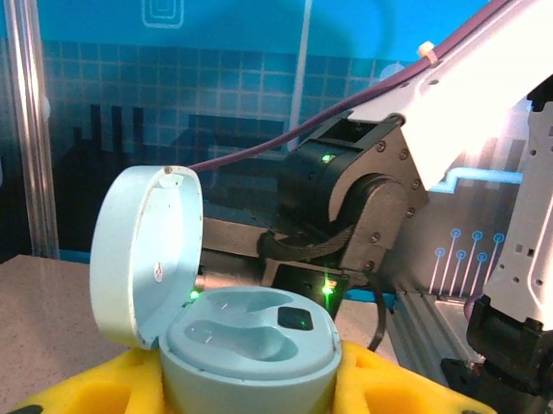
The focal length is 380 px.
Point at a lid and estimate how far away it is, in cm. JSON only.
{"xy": [146, 241], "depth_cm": 8.8}
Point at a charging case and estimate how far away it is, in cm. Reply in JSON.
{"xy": [242, 375], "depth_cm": 6.5}
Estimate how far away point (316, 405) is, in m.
0.07
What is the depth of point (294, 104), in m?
0.65
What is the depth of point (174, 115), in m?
0.69
